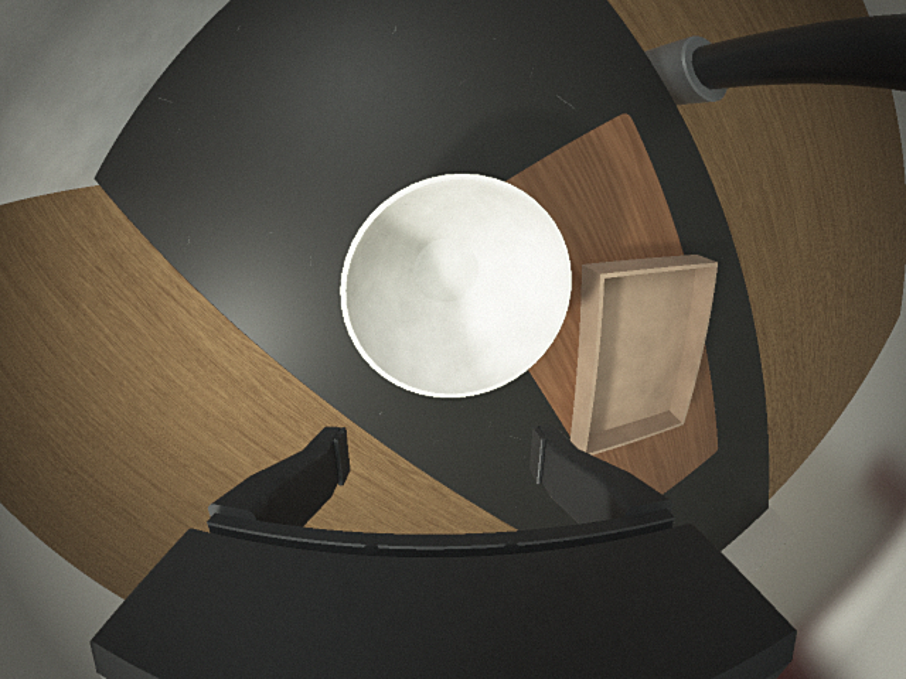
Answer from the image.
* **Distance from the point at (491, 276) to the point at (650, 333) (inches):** 9.7 in
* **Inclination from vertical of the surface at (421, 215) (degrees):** 41 degrees
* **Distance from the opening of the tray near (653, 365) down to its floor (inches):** 1.4 in
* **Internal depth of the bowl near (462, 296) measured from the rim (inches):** 3.3 in
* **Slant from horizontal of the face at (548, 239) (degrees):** 72 degrees
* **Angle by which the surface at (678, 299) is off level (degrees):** 0 degrees
